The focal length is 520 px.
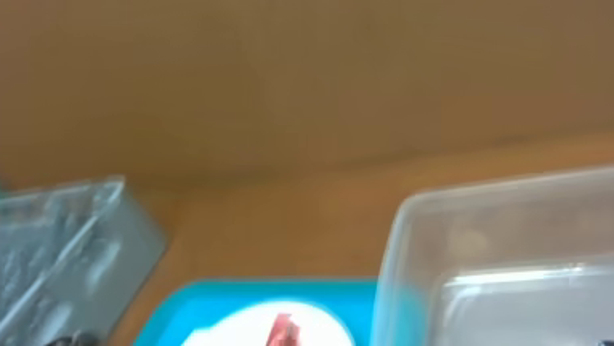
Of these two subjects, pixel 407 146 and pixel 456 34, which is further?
pixel 407 146

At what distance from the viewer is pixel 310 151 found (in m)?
0.690

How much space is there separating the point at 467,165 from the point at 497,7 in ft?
0.600

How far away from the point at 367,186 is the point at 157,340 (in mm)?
293

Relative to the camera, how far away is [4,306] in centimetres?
63.1

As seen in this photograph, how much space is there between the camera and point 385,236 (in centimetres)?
55.6

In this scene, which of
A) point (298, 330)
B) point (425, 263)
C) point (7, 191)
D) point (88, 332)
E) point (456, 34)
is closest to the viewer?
point (425, 263)

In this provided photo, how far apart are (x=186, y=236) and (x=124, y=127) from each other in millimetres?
188

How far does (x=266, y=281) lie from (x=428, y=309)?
0.651 feet

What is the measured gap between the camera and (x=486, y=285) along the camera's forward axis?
17.35 inches

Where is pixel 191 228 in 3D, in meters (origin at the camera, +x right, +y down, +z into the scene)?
(-0.155, 0.075, 0.714)

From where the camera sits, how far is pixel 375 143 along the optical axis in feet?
2.136

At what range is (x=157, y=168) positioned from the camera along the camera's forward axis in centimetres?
79.3

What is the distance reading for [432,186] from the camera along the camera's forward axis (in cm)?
59.2

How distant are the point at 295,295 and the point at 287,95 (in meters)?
0.249

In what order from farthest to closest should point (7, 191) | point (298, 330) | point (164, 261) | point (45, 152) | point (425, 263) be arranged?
point (7, 191) → point (45, 152) → point (164, 261) → point (298, 330) → point (425, 263)

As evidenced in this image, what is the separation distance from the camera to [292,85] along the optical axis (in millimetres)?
630

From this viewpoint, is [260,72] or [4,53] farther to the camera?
[4,53]

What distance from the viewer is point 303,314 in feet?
1.576

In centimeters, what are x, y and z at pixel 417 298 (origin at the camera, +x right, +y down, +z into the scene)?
(9.1, 10.3, 42.1)

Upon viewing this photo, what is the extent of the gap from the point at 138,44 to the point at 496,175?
456 mm

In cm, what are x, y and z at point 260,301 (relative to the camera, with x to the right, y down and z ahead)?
(-4.7, 13.2, 53.6)
